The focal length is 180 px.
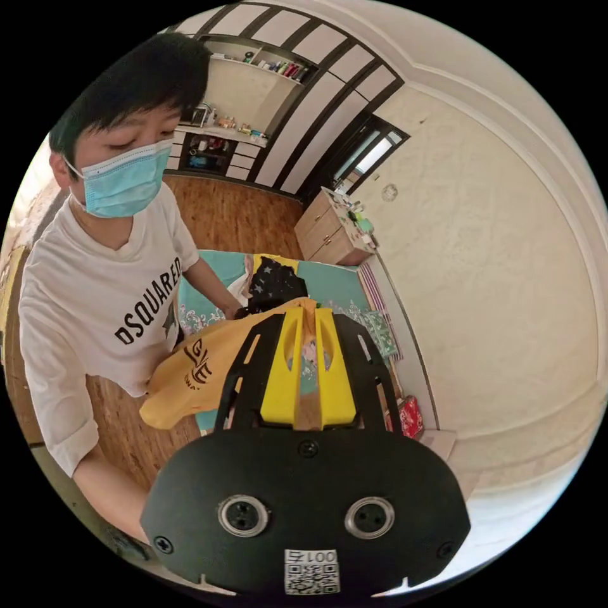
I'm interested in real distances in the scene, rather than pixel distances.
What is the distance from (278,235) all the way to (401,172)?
188.3 cm

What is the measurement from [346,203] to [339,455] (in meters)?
2.662

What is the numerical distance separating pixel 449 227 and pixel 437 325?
3.419ft

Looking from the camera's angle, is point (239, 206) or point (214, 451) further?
point (239, 206)

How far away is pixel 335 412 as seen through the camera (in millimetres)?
61

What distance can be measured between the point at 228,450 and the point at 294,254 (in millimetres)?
2493

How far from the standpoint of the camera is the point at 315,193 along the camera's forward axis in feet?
8.547

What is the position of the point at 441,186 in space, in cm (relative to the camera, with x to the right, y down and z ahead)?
(151.5, -137.5, 134.5)

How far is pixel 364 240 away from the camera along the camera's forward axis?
1.944m

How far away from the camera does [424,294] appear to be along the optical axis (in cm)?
167.6

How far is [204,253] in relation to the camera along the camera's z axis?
3.257 feet

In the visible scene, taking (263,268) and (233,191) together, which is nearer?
(263,268)

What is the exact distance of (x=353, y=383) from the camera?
70mm

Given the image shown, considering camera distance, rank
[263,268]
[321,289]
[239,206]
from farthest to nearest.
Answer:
[239,206], [321,289], [263,268]

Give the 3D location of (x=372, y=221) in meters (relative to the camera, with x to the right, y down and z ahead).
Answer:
(0.875, -1.155, 2.085)

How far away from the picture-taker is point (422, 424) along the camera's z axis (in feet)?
5.169

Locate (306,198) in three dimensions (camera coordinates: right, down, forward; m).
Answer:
(0.021, -2.004, 2.850)

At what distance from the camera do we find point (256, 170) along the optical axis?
2.249 metres

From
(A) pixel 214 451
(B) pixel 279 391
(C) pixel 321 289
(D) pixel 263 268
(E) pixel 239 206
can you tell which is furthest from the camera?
(E) pixel 239 206

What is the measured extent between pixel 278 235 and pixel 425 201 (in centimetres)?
194.9

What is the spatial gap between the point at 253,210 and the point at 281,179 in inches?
34.44

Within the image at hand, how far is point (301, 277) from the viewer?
4.838ft

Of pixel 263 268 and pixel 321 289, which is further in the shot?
pixel 321 289
